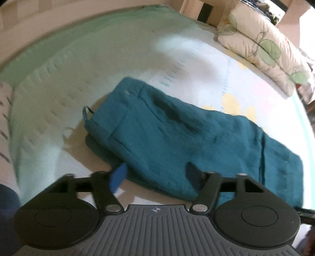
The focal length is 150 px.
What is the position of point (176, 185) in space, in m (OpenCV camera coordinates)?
(0.031, 0.076, 0.194)

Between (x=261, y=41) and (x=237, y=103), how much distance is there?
0.49 m

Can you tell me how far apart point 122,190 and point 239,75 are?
55.3 cm

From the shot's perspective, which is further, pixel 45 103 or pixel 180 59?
pixel 180 59

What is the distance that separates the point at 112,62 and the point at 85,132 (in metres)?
0.21

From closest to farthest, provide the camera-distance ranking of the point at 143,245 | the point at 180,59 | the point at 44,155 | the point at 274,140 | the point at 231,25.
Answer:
the point at 143,245 → the point at 44,155 → the point at 274,140 → the point at 180,59 → the point at 231,25

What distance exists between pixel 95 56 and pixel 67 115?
7.79 inches

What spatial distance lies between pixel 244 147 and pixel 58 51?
1.768 ft

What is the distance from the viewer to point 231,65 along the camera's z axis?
0.50 meters

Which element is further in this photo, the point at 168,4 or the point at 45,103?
the point at 168,4

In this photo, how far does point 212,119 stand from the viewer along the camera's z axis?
27.6 cm

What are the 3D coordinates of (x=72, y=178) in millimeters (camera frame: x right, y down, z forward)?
(-54, 32, 84)

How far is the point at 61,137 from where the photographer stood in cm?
21.0

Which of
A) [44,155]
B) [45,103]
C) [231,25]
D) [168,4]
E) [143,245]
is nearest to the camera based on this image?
[143,245]

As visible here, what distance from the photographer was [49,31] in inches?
11.05

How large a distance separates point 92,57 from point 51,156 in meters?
0.28

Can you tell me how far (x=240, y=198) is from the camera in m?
0.06

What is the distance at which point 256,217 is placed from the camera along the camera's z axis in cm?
4.5

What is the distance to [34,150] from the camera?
0.602 ft

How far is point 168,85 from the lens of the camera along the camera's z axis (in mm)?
330

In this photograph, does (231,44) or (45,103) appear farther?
(231,44)

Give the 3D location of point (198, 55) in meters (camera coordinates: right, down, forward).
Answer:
(0.161, -0.266, 0.466)

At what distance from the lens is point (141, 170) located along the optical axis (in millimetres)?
188
